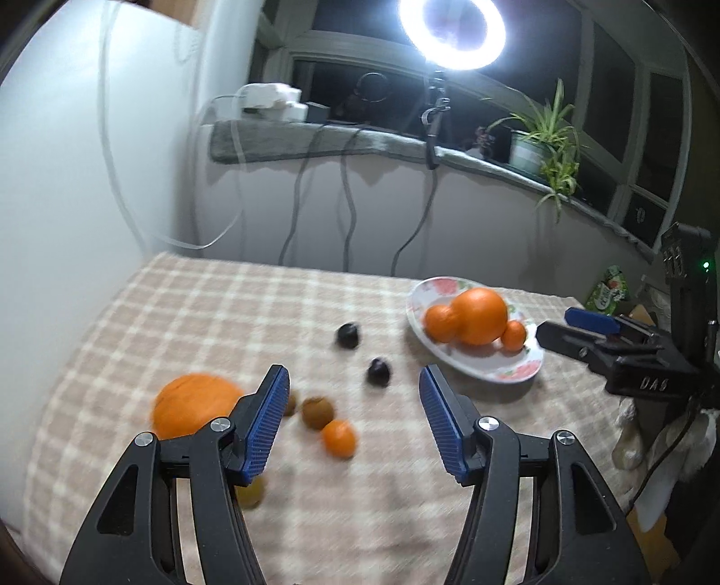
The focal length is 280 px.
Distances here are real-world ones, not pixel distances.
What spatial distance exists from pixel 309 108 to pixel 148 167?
30.2cm

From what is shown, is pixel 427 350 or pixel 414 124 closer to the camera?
pixel 427 350

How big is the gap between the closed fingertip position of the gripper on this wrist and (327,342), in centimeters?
14.9

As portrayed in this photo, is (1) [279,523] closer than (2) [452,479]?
Yes

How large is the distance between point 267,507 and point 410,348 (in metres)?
0.210

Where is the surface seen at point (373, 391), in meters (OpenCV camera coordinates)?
(0.017, 0.082, 0.238)

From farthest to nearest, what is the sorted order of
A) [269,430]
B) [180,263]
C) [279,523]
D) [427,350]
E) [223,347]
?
1. [180,263]
2. [427,350]
3. [223,347]
4. [279,523]
5. [269,430]

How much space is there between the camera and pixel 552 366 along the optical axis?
0.293 m

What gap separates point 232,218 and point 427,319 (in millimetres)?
440

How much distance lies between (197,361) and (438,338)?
0.752 ft

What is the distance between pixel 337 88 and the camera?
3.124ft

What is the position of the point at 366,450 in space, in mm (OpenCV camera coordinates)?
(9, 114, 188)

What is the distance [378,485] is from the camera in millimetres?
164

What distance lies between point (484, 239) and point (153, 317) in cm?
63.4

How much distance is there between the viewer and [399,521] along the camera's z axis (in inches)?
5.58

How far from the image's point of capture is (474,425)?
0.239 ft

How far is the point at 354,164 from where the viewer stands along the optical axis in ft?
1.522

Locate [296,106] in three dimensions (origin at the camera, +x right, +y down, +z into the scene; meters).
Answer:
(-0.103, -0.343, 0.397)

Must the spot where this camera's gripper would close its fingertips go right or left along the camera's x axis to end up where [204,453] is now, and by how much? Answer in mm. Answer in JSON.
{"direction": "left", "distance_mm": 43}

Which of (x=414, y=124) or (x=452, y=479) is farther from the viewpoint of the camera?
(x=414, y=124)

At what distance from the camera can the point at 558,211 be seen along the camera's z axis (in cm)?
39.9

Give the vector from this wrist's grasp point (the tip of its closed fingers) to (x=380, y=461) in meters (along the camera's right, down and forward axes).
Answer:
(0.019, 0.086, 0.050)

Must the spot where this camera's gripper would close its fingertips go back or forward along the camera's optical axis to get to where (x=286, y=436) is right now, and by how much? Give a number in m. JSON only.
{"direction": "forward", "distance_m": 0.056}

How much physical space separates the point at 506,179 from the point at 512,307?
0.324m

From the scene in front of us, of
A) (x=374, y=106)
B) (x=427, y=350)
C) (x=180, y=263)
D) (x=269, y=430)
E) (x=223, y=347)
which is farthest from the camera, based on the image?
(x=374, y=106)

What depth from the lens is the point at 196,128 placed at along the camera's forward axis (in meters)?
0.384

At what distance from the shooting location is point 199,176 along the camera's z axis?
1.450 feet
